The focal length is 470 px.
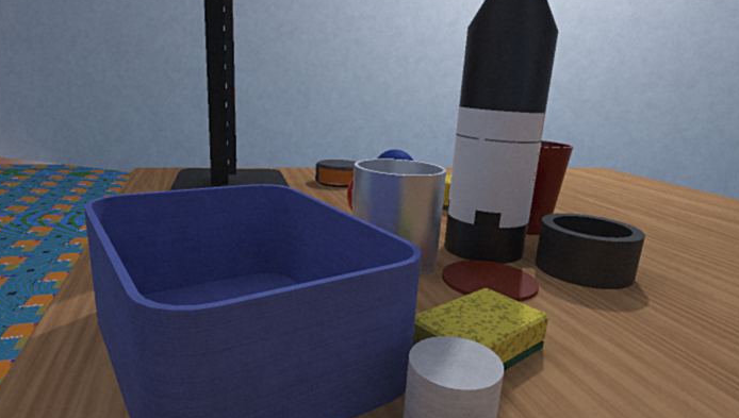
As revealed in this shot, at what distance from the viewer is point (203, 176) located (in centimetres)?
77.7

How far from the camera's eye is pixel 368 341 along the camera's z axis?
0.243 m

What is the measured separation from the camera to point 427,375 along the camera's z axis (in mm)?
220

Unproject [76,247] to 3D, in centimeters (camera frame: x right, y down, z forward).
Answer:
(-147.6, 19.6, 242.9)

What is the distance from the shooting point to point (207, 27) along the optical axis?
665mm

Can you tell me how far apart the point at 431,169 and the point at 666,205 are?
1.865 ft

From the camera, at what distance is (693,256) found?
54.8cm

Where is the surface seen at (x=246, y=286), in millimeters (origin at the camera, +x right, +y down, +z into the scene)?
(-102, 65, 396)

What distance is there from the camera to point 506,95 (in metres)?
0.446

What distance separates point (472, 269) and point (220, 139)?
43.6 centimetres

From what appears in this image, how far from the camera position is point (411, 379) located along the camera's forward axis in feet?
0.751

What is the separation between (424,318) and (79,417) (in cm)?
19.8

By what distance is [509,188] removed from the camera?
0.469m

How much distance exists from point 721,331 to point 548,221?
17.1cm

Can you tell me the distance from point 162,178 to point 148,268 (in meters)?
0.463

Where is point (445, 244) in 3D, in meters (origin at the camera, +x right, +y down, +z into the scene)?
(0.086, 0.040, 0.526)

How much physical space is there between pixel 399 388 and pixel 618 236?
337 millimetres

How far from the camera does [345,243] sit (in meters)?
0.334

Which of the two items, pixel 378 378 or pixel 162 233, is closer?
pixel 378 378
